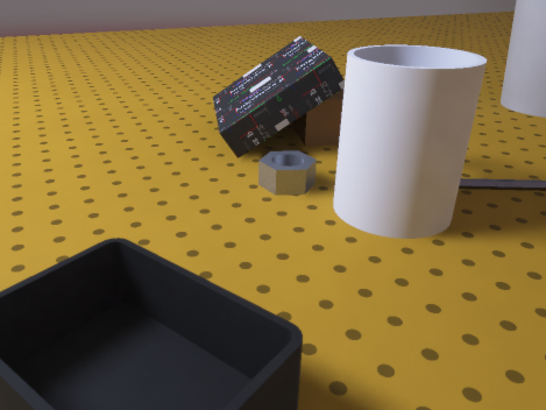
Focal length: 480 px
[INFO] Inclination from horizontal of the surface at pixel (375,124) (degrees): 90°
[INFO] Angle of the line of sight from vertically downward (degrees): 63°
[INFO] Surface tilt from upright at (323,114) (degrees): 0°
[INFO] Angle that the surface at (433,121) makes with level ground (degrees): 90°
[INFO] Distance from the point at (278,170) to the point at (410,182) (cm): 8.1 centimeters
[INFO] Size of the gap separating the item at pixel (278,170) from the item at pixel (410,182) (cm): 1.8 centimeters
